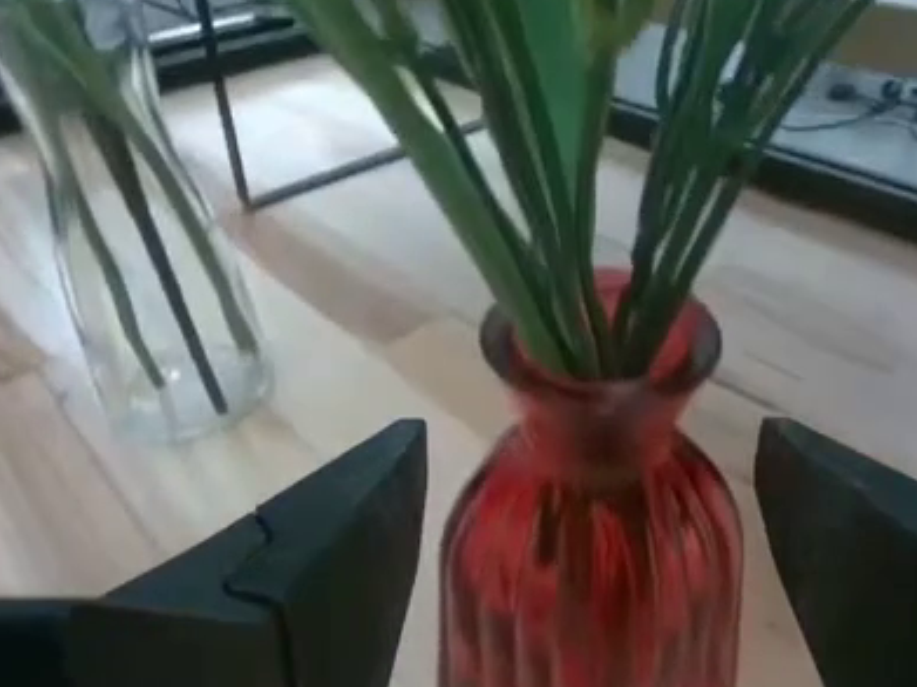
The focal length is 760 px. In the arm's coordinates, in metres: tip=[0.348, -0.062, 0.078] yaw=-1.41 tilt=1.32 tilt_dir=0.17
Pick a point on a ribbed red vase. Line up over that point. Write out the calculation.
Ribbed red vase: pixel (587, 559)
Spot straight below the gripper: (585, 573)
Offset right in the picture ≈ 0.000 m
Offset up in the picture ≈ 0.002 m
Picture right, in the arm's axes = (cos(yaw), sin(yaw)) = (cos(-1.41), sin(-1.41)) = (0.160, -0.987)
Picture up, in the arm's axes = (-sin(yaw), cos(yaw)) = (0.987, 0.160)
Move = offset right * picture right + offset up * picture up = 0.000 * (0.160, -0.987) + 0.002 * (0.987, 0.160) = (0.002, 0.000) m
New position = tip + move = (0.348, -0.062) + (0.002, 0.000) = (0.350, -0.062) m
Distance to move = sqrt(0.002^2 + 0.000^2) = 0.002 m
Already lined up (within 0.02 m)? 0.002 < 0.02, so yes
